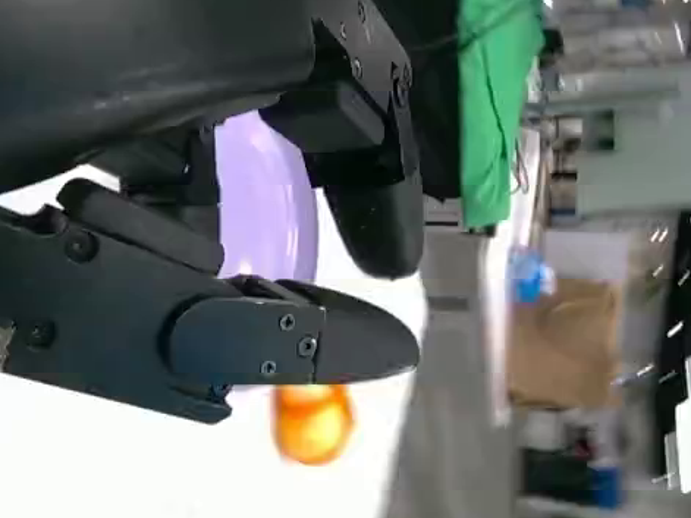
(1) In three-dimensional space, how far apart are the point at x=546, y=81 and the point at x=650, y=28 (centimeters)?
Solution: About 199 cm
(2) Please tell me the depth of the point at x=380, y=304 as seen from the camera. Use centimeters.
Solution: About 71 cm
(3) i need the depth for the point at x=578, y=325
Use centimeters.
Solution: About 135 cm
